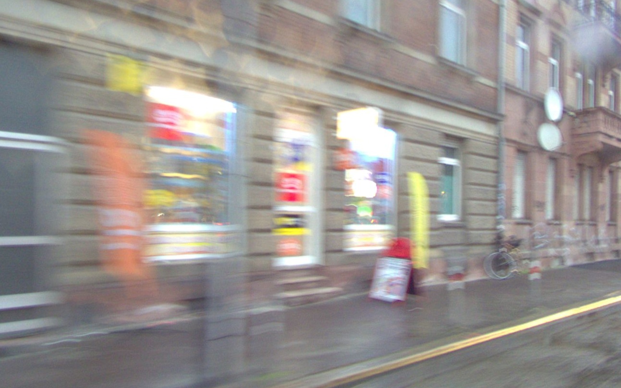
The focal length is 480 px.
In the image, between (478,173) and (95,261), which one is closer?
(95,261)

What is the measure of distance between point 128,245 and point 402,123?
6.33 m

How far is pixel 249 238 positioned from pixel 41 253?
9.46 feet

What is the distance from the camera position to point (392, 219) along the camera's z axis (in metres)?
10.0

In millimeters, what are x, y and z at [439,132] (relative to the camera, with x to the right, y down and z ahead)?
(2869, -1312, 10731)

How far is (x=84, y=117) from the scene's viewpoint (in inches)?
229

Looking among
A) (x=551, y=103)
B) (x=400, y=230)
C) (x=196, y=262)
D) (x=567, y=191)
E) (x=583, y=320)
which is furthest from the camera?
(x=583, y=320)

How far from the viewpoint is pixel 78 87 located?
5777 millimetres

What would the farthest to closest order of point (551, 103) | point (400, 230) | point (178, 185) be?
point (551, 103) → point (178, 185) → point (400, 230)

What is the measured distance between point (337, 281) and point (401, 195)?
2.50 meters

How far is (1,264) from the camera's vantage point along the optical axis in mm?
5392

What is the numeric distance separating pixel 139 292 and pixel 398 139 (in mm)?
6177

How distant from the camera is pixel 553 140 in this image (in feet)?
46.4

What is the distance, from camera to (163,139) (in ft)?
22.4

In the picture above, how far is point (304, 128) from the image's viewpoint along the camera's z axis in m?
8.59

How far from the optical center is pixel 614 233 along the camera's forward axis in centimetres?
1840

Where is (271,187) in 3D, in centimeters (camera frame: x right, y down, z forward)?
(-63, -10, 762)

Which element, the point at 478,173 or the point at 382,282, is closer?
the point at 382,282

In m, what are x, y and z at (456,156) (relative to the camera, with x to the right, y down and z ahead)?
(3.57, -0.87, 11.76)

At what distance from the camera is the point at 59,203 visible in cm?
580

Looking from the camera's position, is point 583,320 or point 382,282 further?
point 583,320

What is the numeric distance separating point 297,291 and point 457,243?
5.25m

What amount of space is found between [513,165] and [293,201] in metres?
7.56
